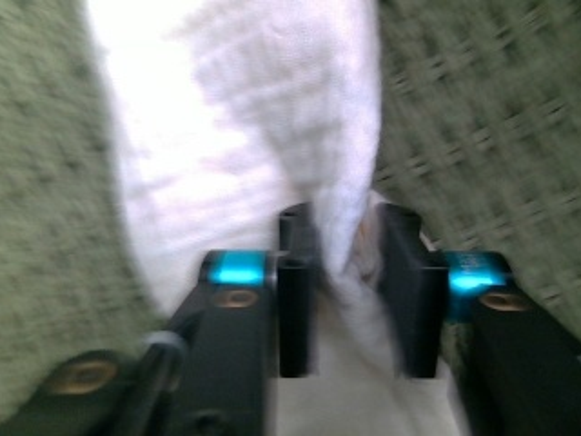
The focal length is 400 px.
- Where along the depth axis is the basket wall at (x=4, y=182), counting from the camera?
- 4.9 inches.
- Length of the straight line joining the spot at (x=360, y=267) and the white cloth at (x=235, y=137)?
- 1.8 inches.
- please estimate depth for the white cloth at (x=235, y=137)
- 3.8 inches.
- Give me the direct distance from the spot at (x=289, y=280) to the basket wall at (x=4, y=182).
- 4.1 inches.
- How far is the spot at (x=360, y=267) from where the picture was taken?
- 3.9 inches.
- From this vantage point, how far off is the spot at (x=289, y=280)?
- 2.9 inches.
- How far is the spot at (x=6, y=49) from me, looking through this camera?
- 4.7 inches.
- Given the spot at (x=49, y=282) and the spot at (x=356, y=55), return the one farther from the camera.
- The spot at (x=49, y=282).
